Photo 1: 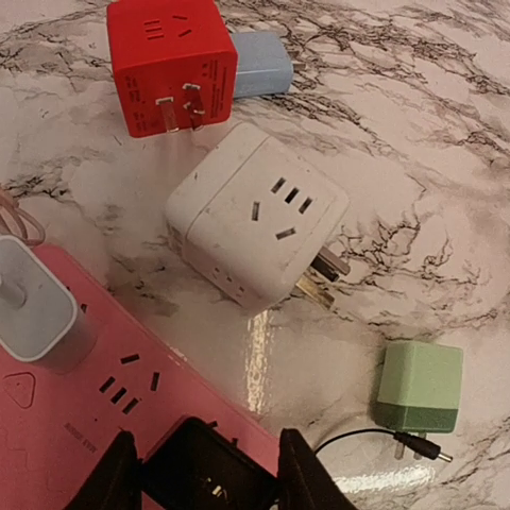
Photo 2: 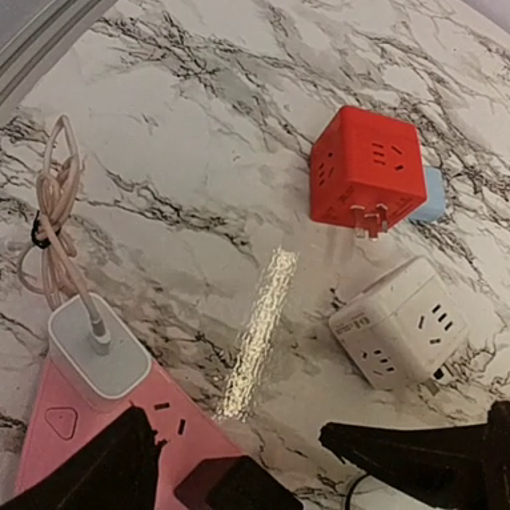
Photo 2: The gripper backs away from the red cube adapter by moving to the left.
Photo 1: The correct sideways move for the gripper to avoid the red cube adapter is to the right.
